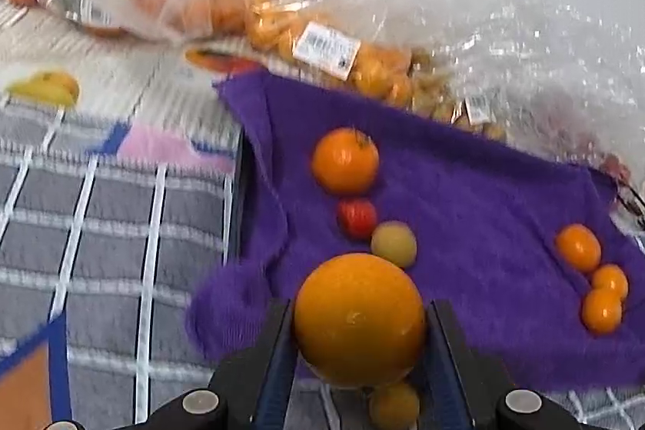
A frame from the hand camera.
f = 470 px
**Question:** A pointer held at the smooth orange fruit at pixel <360, 325> should indicate the round orange at pixel <579, 246>. Which way in the image does it aim horizontally, left or right?
[A] left
[B] right
**Answer:** B

**Question:** If you cropped inward from the left edge of this photo, which would be cut off first, the round orange at pixel <579, 246> or the smooth orange fruit at pixel <360, 325>?
[A] the round orange
[B] the smooth orange fruit
**Answer:** B

**Question:** Trimming the image upward from its lower edge, which of the smooth orange fruit at pixel <360, 325> or the small red fruit at pixel <357, 215> is the first to be trimmed off?
[A] the smooth orange fruit
[B] the small red fruit
**Answer:** A

**Question:** Scrolling through this picture from its lower end, which of the smooth orange fruit at pixel <360, 325> or the small red fruit at pixel <357, 215> do you come across first?
[A] the small red fruit
[B] the smooth orange fruit
**Answer:** B

